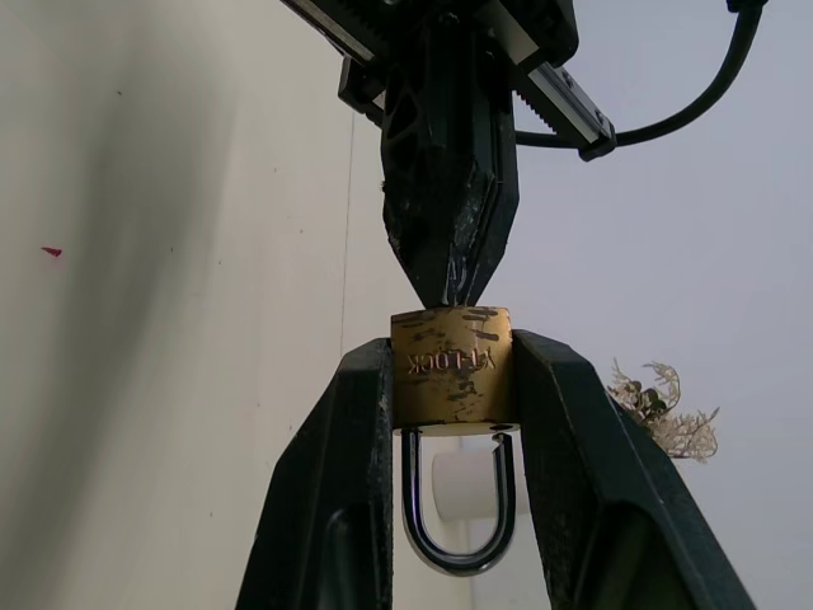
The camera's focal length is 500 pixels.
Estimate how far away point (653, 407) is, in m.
0.615
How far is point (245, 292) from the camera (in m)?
0.272
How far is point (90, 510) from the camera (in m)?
0.164
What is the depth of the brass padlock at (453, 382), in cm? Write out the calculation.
Physical size: about 2.2 cm
Endpoints: (451, 308), (455, 425)
Size in pixels = sqrt((455 - 451)^2 + (425 - 308)^2) = 117 px
Depth = focal length * physical size / size in pixels = 500 * 2.2 / 117 = 9.4 cm
